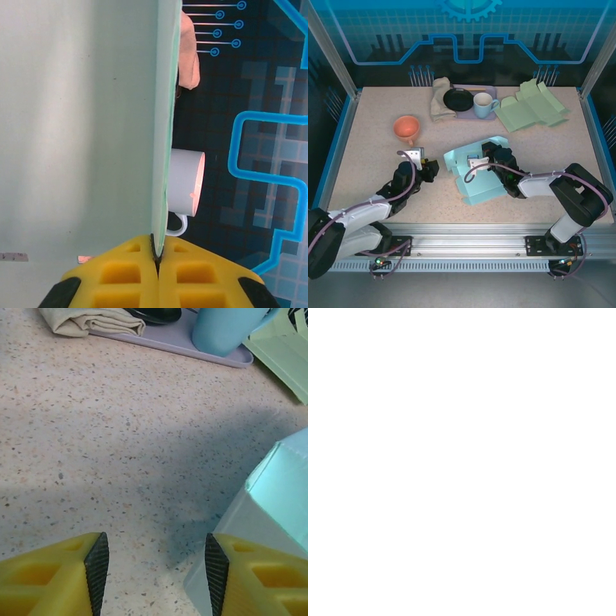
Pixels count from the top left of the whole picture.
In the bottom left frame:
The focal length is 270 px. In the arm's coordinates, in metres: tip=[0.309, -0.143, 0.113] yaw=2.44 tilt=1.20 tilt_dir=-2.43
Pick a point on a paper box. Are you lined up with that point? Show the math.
Paper box: pixel (300, 481)
Spot straight below the gripper: (93, 601)
Error right in the image ≈ 0.077 m
Error up in the image ≈ 0.043 m
Image right, in the arm's axes = (cos(yaw), sin(yaw)) = (cos(2.44), sin(2.44)) = (-0.764, 0.645)
Image up, in the arm's axes = (-sin(yaw), cos(yaw)) = (-0.645, -0.764)
Move = error right × image right + error up × image up = 0.077 × (-0.764, 0.645) + 0.043 × (-0.645, -0.764) = (-0.087, 0.017) m
Goal = tip + move = (0.309, -0.143) + (-0.087, 0.017) = (0.222, -0.126) m
Distance to move = √((-0.087)² + 0.017²) = 0.089 m
Lined up (within 0.02 m)? 0.089 ≥ 0.02, so no
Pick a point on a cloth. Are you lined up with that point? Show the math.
Cloth: pixel (79, 309)
Spot straight below the gripper: (93, 601)
Error right in the image ≈ -0.065 m
Error up in the image ≈ 0.253 m
Image right, in the arm's axes = (cos(yaw), sin(yaw)) = (cos(2.44), sin(2.44)) = (-0.764, 0.645)
Image up, in the arm's axes = (-sin(yaw), cos(yaw)) = (-0.645, -0.764)
Move = error right × image right + error up × image up = -0.065 × (-0.764, 0.645) + 0.253 × (-0.645, -0.764) = (-0.114, -0.235) m
Goal = tip + move = (0.309, -0.143) + (-0.114, -0.235) = (0.195, -0.378) m
Distance to move = √((-0.114)² + (-0.235)²) = 0.261 m
Lined up (within 0.02 m)? 0.261 ≥ 0.02, so no
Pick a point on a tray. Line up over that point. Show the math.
Tray: pixel (167, 340)
Spot straight below the gripper: (93, 601)
Error right in the image ≈ 0.050 m
Error up in the image ≈ 0.320 m
Image right, in the arm's axes = (cos(yaw), sin(yaw)) = (cos(2.44), sin(2.44)) = (-0.764, 0.645)
Image up, in the arm's axes = (-sin(yaw), cos(yaw)) = (-0.645, -0.764)
Move = error right × image right + error up × image up = 0.050 × (-0.764, 0.645) + 0.320 × (-0.645, -0.764) = (-0.245, -0.212) m
Goal = tip + move = (0.309, -0.143) + (-0.245, -0.212) = (0.064, -0.355) m
Distance to move = √((-0.245)² + (-0.212)²) = 0.324 m
Lined up to begin with (within 0.02 m)? 0.324 ≥ 0.02, so no
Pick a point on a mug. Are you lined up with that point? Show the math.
Mug: pixel (231, 313)
Spot straight below the gripper: (93, 601)
Error right in the image ≈ 0.105 m
Error up in the image ≈ 0.309 m
Image right, in the arm's axes = (cos(yaw), sin(yaw)) = (cos(2.44), sin(2.44)) = (-0.764, 0.645)
Image up, in the arm's axes = (-sin(yaw), cos(yaw)) = (-0.645, -0.764)
Move = error right × image right + error up × image up = 0.105 × (-0.764, 0.645) + 0.309 × (-0.645, -0.764) = (-0.280, -0.168) m
Goal = tip + move = (0.309, -0.143) + (-0.280, -0.168) = (0.029, -0.311) m
Distance to move = √((-0.280)² + (-0.168)²) = 0.327 m
Lined up (within 0.02 m)? 0.327 ≥ 0.02, so no
